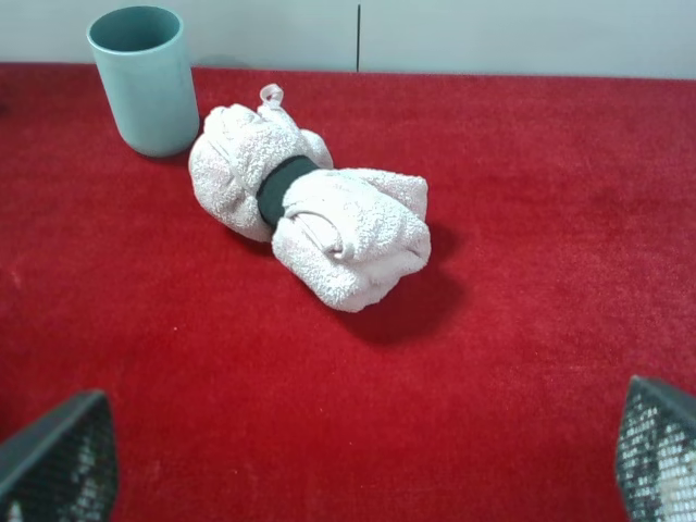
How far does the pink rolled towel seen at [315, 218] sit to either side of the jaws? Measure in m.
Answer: Left 0.015 m.
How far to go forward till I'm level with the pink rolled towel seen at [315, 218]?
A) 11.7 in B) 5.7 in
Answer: A
